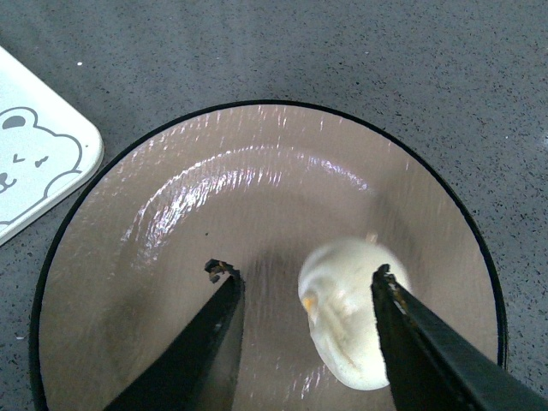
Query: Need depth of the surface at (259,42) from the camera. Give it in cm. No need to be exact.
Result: That's 32 centimeters.
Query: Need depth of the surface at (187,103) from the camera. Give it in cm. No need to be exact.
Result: That's 28 centimeters.
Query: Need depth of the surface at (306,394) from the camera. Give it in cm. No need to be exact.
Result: That's 17 centimeters.
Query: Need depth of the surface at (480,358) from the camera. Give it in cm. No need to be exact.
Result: That's 7 centimeters.
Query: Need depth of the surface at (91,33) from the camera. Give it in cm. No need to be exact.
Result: That's 33 centimeters.
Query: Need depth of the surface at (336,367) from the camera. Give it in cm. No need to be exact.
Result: That's 15 centimeters.
